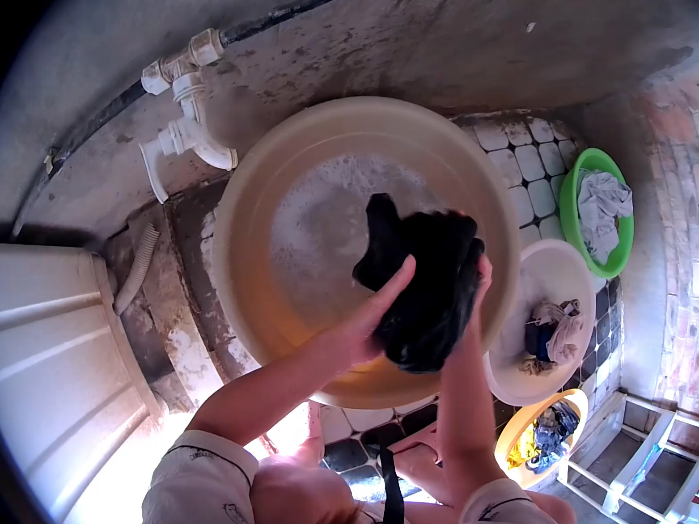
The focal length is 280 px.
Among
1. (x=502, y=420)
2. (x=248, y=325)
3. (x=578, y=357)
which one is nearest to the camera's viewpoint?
(x=248, y=325)

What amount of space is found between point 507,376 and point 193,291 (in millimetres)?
713

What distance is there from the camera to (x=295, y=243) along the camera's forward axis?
0.462m

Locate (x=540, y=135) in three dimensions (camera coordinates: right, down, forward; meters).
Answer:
(0.518, -0.358, 0.561)

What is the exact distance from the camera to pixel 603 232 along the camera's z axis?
0.494 meters

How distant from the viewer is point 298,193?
1.494 ft

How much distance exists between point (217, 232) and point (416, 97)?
37.9cm

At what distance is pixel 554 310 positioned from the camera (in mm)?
513

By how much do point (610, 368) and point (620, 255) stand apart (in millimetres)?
507

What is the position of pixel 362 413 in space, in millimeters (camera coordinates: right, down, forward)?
(19, 324, 521)

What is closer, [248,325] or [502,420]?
[248,325]

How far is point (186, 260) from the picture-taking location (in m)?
0.478

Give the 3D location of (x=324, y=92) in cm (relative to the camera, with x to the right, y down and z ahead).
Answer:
(-4.2, -23.7, 33.3)

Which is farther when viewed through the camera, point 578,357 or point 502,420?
point 502,420

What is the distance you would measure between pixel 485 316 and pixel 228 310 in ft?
1.239

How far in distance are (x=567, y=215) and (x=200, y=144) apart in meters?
0.725

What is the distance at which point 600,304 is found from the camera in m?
0.597

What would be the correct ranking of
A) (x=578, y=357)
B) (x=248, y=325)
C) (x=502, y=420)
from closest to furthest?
(x=248, y=325), (x=578, y=357), (x=502, y=420)

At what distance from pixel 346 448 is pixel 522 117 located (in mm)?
950

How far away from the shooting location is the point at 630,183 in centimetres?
49.0

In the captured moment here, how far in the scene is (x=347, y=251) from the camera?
0.443 meters

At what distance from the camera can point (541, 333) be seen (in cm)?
50.7
